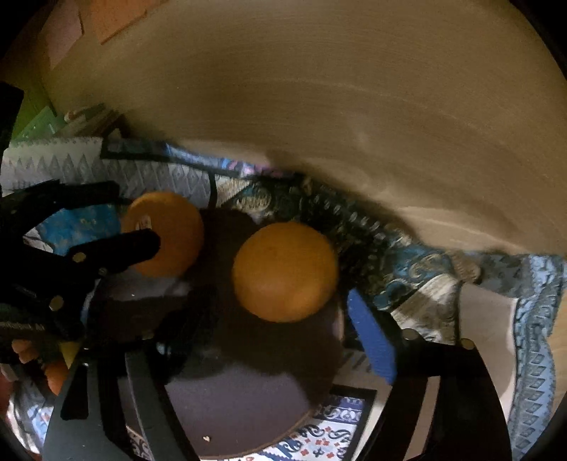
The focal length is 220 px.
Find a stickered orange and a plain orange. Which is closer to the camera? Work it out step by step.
Stickered orange: pixel (166, 227), depth: about 13.6 cm
Plain orange: pixel (283, 271), depth: about 11.1 cm
Comparison: 11.1 < 13.6
Closer: plain orange
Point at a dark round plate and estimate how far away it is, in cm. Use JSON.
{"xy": [241, 400], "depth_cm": 10.0}
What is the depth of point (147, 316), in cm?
14.1
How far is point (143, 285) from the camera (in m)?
0.158
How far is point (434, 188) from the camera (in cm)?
12.3
